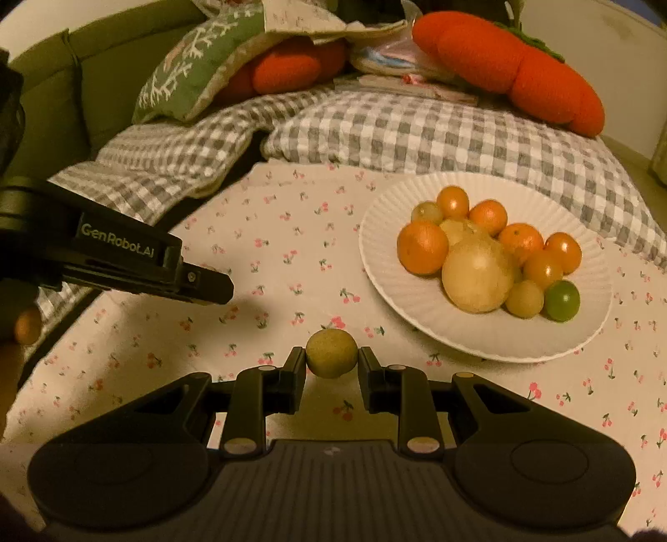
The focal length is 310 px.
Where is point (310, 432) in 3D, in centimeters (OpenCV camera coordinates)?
(-1.2, 8.9, 17.0)

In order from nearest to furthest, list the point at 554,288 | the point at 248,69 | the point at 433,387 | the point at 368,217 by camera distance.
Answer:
1. the point at 433,387
2. the point at 554,288
3. the point at 368,217
4. the point at 248,69

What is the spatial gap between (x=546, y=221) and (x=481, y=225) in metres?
0.08

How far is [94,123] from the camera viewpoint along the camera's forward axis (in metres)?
0.53

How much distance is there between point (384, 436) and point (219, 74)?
0.53 m

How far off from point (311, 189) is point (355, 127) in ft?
0.33

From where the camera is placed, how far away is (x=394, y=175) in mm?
345

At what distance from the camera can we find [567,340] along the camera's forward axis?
144 mm

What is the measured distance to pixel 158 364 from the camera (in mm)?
211

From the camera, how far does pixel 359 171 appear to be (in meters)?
0.36

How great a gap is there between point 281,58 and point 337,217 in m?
0.38

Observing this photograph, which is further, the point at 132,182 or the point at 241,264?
the point at 132,182

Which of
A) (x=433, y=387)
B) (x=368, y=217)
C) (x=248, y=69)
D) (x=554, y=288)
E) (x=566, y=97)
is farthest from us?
(x=248, y=69)

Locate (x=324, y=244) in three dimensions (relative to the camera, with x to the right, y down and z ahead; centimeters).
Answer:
(-0.7, -3.6, 28.6)

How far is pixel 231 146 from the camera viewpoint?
0.37m

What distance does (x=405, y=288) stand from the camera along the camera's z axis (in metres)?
0.20

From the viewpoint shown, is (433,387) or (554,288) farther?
(554,288)

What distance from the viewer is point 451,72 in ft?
1.37

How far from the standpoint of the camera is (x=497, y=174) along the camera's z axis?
0.969 feet

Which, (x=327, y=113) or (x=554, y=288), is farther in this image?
(x=327, y=113)

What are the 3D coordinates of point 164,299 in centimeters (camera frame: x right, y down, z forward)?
(-15.5, 1.5, 25.9)

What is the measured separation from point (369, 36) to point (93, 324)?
0.63m
